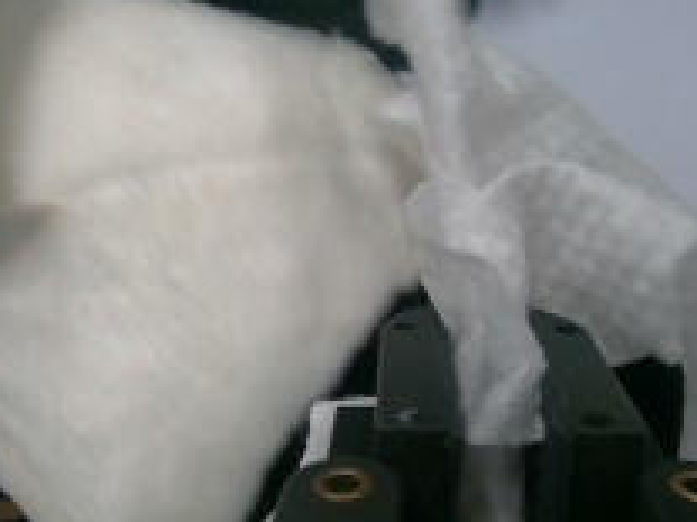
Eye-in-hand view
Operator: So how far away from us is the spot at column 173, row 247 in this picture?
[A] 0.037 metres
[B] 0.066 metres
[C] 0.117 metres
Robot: C
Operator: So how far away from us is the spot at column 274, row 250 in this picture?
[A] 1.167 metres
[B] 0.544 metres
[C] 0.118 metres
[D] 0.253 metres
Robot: C
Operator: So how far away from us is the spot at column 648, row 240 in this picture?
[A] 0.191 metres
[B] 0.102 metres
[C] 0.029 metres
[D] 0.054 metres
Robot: B
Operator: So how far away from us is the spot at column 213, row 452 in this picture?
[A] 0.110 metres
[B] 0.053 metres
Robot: A
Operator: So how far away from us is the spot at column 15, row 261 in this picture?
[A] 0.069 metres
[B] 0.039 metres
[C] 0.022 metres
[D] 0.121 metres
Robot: D
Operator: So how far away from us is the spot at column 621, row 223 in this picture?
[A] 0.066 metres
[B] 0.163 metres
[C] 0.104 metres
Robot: C
